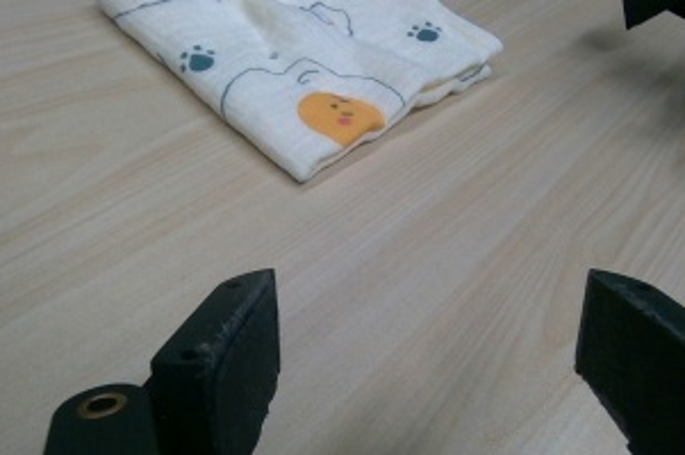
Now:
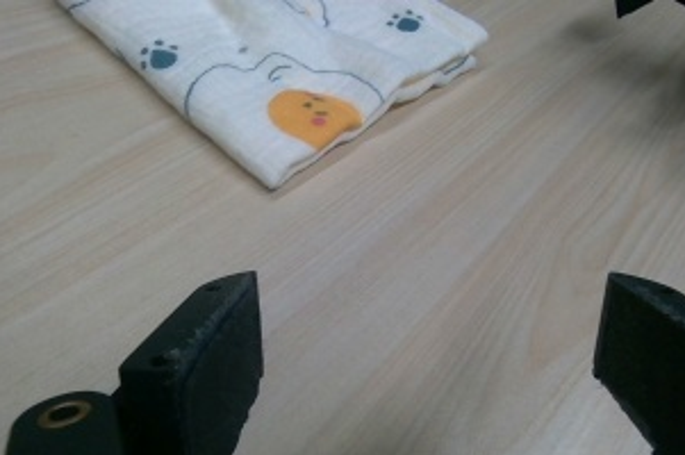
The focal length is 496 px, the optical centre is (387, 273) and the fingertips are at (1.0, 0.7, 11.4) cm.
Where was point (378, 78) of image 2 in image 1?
[400, 83]
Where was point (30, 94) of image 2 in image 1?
[79, 93]
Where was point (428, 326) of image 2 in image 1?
[447, 311]
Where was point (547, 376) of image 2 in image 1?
[559, 361]
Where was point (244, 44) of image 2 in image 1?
[275, 50]
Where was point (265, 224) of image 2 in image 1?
[294, 213]
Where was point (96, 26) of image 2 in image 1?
[139, 33]
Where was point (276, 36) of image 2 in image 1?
[305, 44]
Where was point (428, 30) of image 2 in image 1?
[446, 41]
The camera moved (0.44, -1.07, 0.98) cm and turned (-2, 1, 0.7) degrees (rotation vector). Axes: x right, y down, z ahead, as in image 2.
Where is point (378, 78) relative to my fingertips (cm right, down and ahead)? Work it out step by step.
In image 1: (400, 83)
Lens distortion: small
With the camera's turn undone = (400, 83) rotated by (2, -1, -0.7) degrees = (389, 63)
Disparity in y = 63 - 78 = -15 px
Pixels from centre = 63 - 273 = -210 px
Depth = (focal length × move down - pixels from centre × move ahead) / disparity = (496 × (-1.07) - (-210) × 0.98) / (-15) = (-530.72 - (-205.8)) / (-15) = -324.92 / (-15) = 21.7 cm
Right of the camera = (x - centre x) × depth / focal length = (378 - 387) × 21.7 / 496 = -0.4 cm
Down from the camera = (y - centre y) × depth / focal length = (78 - 273) × 21.7 / 496 = -8.5 cm
From the fingertips = (right, down, depth) - fingertips = (-0.4, -8.5, 21.7) - (1.0, 0.7, 11.4) = (-1.4, -9.2, 10.3) cm
If I closed now, would that point be between the fingertips? no
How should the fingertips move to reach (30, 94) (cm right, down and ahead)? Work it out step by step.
In image 1: (79, 93)
Lens distortion: small
With the camera's turn undone = (79, 93) rotated by (2, -1, -0.7) degrees = (60, 75)
Disparity in x = 60 - 30 = 30 px
Pixels from centre = 60 - 387 = -327 px
Depth = (focal length × move right - pixels from centre × move ahead) / disparity = (496 × 0.44 - (-327) × 0.98) / 30 = (218.24 - (-320.46)) / 30 = 538.7 / 30 = 18.0 cm
Right of the camera ≈ -13.1 cm
Down from the camera ≈ -6.6 cm
From the fingertips = (right, down, depth) - fingertips = (-13.1, -6.6, 18.0) - (1.0, 0.7, 11.4) = (-14.1, -7.3, 6.6) cm
If I closed now, would that point be between the fingertips? no
